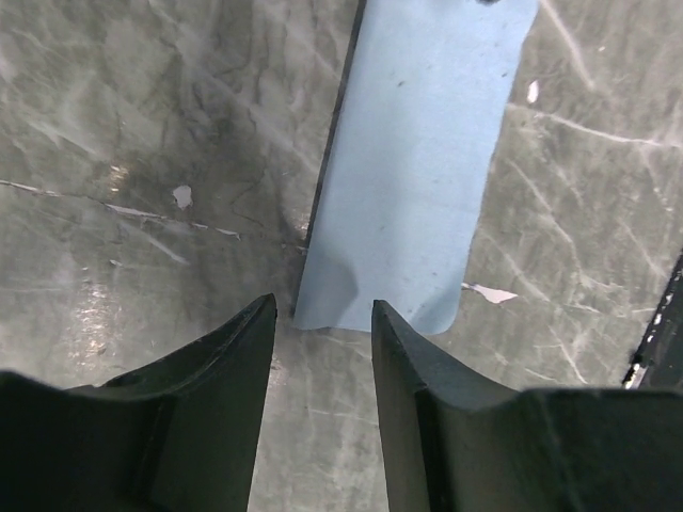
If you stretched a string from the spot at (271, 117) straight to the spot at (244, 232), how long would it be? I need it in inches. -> 1.6
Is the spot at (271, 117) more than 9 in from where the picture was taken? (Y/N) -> N
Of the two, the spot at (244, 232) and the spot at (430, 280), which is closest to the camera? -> spot at (244, 232)
